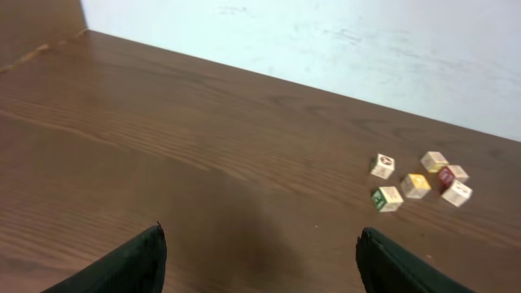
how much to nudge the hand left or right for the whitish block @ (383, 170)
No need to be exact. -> 215 mm to the right
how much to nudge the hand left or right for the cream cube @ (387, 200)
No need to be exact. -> 195 mm to the right
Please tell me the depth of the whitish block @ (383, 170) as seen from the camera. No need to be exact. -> around 473 mm
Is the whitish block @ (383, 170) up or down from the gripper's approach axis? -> down
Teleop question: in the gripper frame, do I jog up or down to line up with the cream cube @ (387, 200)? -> down
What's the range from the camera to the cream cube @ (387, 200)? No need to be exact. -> around 409 mm
